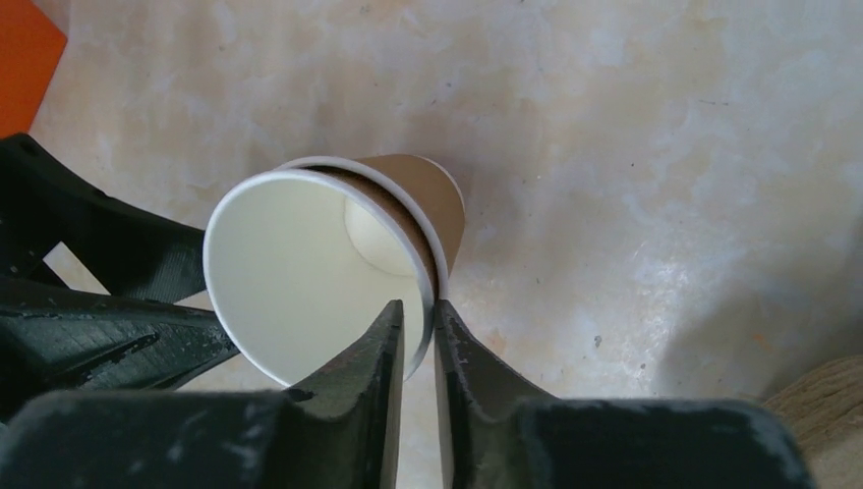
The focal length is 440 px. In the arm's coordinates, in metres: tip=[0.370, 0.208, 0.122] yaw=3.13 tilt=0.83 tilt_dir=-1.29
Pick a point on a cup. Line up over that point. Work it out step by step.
Cup: pixel (334, 233)
Going straight down, the gripper lands at: (479, 268)
Error right in the picture ~ -0.056 m
Error up in the picture ~ 0.021 m
Picture right, in the arm's axes = (cos(yaw), sin(yaw)) = (cos(3.13), sin(3.13)) = (-1.000, 0.012)
Picture up, in the arm's axes = (-sin(yaw), cos(yaw)) = (-0.012, -1.000)
Move = error right * picture right + error up * picture up = -0.056 * (-1.000, 0.012) + 0.021 * (-0.012, -1.000) = (0.056, -0.022) m
Goal = tip + move = (0.370, 0.208) + (0.056, -0.022) = (0.426, 0.186) m
Length of the move = sqrt(0.056**2 + (-0.022)**2) = 0.060 m
Lined up before the move (within 0.02 m)? 0.060 >= 0.02, so no
